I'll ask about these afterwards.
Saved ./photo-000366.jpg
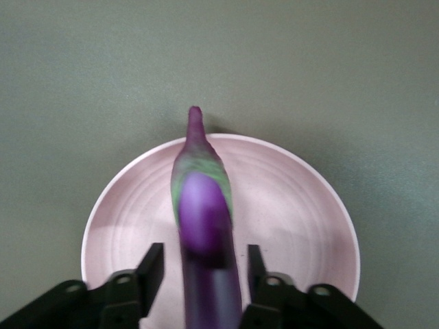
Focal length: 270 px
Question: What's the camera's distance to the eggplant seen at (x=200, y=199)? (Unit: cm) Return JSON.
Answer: {"estimate_cm": 13.8}

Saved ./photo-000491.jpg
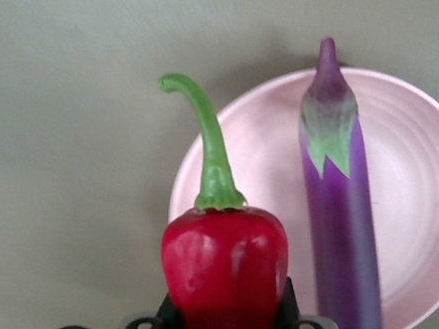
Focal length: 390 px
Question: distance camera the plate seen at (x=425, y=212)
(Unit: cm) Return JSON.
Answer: {"estimate_cm": 25.5}

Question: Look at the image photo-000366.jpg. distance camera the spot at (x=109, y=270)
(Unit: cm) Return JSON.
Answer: {"estimate_cm": 20.5}

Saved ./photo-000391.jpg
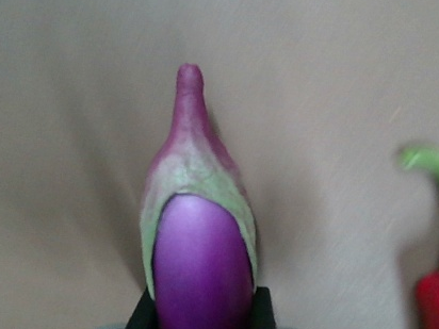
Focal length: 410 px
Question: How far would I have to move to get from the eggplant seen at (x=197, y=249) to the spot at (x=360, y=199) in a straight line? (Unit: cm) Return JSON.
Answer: {"estimate_cm": 7.4}

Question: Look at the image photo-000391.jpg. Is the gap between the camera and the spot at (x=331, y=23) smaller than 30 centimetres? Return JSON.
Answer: {"estimate": true}

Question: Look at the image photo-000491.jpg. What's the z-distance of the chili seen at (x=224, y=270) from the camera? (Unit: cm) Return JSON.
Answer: {"estimate_cm": 11.8}

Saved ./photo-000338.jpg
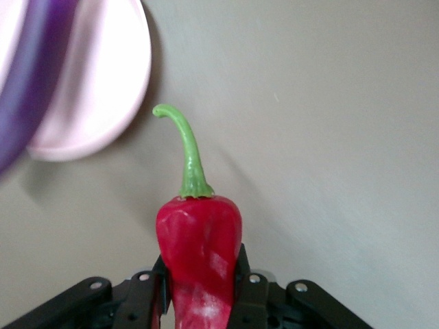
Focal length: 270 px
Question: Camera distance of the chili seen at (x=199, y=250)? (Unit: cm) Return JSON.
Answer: {"estimate_cm": 12.1}

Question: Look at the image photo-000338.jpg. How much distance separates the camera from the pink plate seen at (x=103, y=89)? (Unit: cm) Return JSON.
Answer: {"estimate_cm": 26.2}

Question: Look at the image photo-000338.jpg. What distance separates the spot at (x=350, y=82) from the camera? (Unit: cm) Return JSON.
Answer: {"estimate_cm": 26.2}

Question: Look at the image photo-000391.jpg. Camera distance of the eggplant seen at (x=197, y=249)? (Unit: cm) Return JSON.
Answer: {"estimate_cm": 12.0}

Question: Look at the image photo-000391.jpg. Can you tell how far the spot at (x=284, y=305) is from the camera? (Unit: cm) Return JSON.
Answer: {"estimate_cm": 16.7}

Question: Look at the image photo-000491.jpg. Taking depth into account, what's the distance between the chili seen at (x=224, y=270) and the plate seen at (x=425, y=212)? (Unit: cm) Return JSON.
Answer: {"estimate_cm": 19.5}

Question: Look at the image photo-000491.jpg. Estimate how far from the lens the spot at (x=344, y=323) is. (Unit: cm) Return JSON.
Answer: {"estimate_cm": 22.3}

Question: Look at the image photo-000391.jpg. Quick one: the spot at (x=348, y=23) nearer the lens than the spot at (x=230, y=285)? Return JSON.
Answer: {"estimate": false}

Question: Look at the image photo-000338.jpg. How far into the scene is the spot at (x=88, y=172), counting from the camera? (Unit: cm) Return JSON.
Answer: {"estimate_cm": 28.2}

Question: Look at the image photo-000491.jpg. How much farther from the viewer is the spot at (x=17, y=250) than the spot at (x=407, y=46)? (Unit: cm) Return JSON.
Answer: {"estimate_cm": 5.4}

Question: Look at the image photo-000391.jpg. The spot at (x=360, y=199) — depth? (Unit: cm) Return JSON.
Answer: {"estimate_cm": 16.0}

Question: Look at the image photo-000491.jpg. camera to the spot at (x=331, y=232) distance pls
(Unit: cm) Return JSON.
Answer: {"estimate_cm": 21.5}

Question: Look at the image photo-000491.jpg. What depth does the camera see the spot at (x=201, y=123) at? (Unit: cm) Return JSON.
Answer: {"estimate_cm": 14.6}

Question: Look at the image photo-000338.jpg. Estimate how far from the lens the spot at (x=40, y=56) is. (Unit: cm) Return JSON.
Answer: {"estimate_cm": 21.8}

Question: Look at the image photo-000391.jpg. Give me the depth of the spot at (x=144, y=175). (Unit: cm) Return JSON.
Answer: {"estimate_cm": 16.5}

